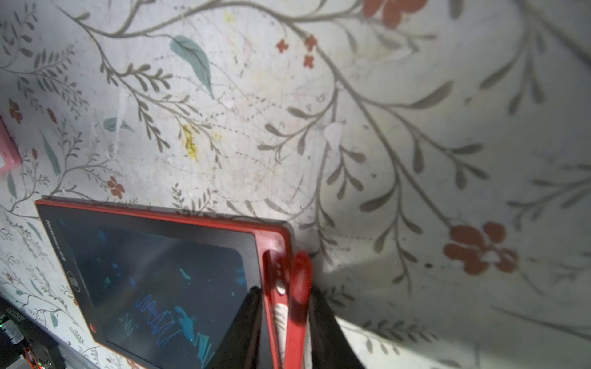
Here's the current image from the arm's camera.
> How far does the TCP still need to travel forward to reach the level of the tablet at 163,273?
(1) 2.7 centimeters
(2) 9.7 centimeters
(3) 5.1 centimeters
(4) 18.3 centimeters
(1)
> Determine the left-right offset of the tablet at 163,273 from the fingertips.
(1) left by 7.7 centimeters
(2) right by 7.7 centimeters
(1)
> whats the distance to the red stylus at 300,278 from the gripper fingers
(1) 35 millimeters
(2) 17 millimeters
(2)
